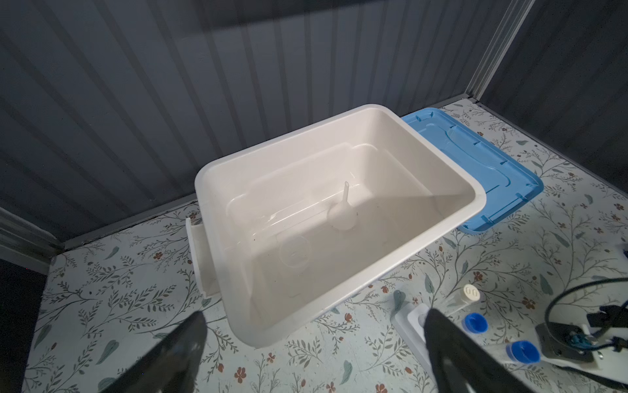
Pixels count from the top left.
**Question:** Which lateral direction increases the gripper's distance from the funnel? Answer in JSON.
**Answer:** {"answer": "left"}

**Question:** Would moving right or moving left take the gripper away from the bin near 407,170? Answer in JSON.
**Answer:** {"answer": "left"}

